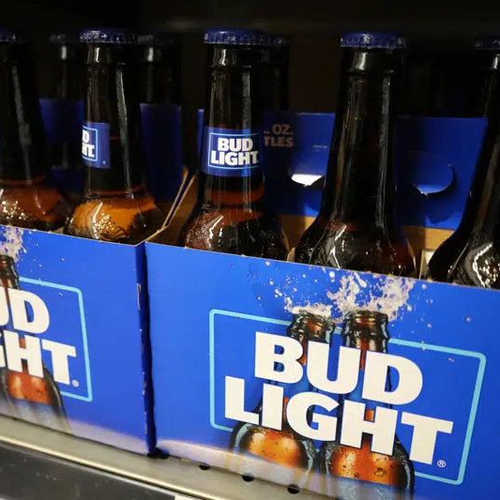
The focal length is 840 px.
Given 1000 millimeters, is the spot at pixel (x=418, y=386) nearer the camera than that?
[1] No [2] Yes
[2] Yes
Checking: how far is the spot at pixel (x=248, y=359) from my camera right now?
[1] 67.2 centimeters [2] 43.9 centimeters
[2] 43.9 centimeters
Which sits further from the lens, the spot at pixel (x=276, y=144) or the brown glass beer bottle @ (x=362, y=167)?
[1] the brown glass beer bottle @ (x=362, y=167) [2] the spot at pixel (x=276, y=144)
[2] the spot at pixel (x=276, y=144)
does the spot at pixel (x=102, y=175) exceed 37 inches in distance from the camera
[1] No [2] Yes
[1] No
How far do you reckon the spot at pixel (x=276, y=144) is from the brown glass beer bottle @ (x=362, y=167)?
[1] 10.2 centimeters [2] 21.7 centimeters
[1] 10.2 centimeters
